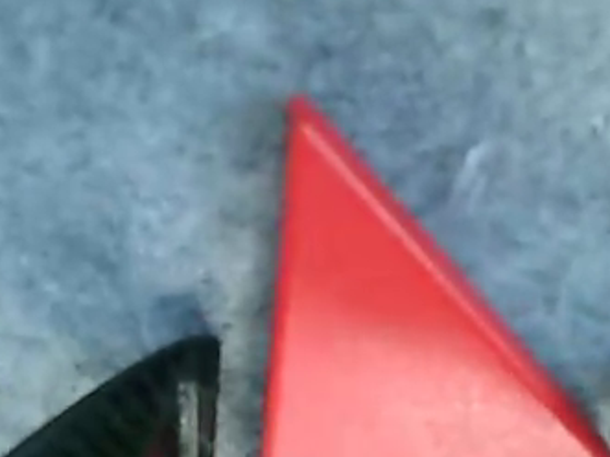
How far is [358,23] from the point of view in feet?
0.31

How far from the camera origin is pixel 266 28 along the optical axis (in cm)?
9.5

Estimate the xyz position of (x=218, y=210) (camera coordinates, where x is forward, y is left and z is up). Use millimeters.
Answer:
(106, 11, 2)

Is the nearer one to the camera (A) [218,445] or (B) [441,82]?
(B) [441,82]

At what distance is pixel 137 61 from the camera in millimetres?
97

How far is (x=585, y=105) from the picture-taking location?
10.0 cm

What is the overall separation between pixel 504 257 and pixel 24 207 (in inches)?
2.45

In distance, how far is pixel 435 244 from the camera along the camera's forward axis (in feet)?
0.35

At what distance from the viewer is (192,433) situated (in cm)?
10.9

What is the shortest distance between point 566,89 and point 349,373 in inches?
1.73

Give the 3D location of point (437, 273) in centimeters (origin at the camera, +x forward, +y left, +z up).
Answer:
(10.2, -1.6, -0.5)

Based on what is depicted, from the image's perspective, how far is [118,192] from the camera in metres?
0.10

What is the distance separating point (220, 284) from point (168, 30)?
0.04 m

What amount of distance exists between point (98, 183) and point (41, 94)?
13mm

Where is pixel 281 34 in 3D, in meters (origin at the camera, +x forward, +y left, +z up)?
(0.095, 0.003, 0.023)

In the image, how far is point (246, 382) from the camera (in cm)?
11.5

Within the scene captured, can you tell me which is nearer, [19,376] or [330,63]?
[330,63]

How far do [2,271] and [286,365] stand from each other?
40mm

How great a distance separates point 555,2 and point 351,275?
3.9 centimetres

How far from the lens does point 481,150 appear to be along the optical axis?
0.10m
